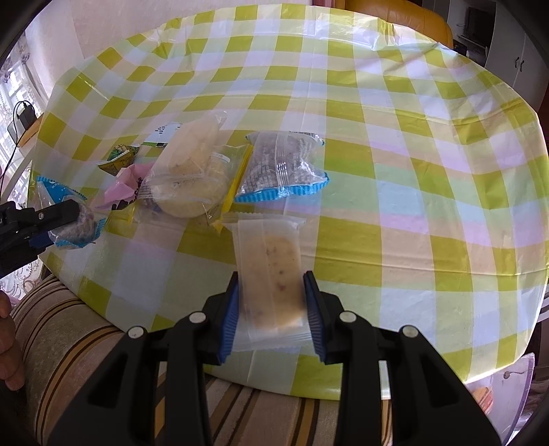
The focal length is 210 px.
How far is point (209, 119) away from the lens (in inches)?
6.21

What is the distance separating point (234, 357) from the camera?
124 mm

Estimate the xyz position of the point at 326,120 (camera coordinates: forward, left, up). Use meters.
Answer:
(0.250, -0.069, 0.139)

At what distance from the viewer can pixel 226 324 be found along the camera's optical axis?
78 mm

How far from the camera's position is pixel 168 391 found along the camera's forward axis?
0.132 feet

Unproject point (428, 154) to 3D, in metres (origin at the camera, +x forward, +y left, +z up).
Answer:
(0.215, -0.206, 0.095)

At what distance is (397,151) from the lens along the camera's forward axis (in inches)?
8.65

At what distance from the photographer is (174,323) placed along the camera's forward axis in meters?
0.135

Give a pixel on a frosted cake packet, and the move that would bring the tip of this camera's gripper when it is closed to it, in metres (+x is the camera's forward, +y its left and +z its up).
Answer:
(269, 271), offset (-0.019, 0.003, 0.012)

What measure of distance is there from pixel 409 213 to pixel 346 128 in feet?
0.454

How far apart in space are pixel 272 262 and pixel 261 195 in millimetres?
74

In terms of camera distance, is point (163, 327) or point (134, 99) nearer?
point (163, 327)

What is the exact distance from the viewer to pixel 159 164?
0.136m

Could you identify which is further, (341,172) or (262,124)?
(262,124)

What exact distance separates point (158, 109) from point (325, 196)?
1.129 ft

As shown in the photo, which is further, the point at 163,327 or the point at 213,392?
the point at 163,327

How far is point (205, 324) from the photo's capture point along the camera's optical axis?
2.87 inches

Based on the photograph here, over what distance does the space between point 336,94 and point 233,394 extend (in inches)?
15.65
